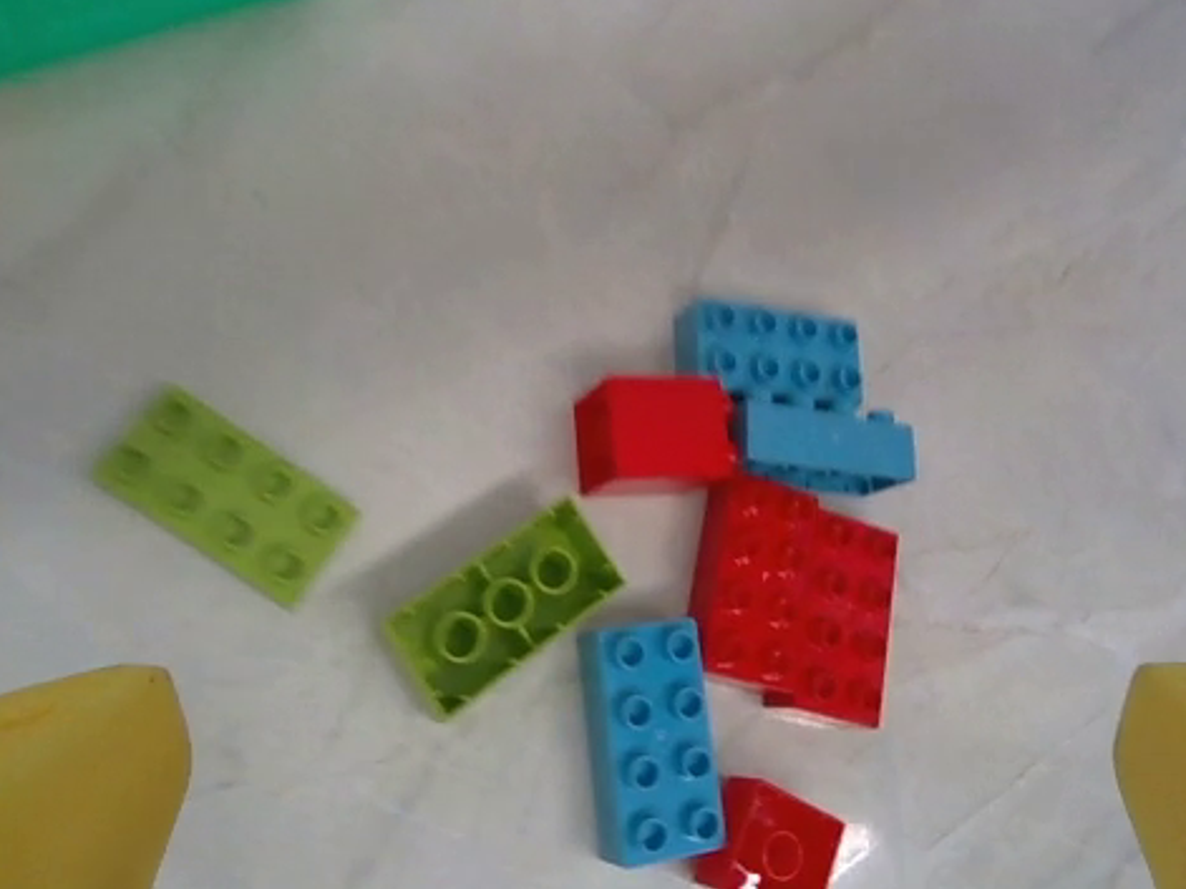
[INFO] the blue brick at (653, 774) est. width (metres): 0.035
[INFO] the blue brick at (653, 774) length estimate (metres): 0.063
[INFO] the lime green brick at (185, 467) width across (metres): 0.031
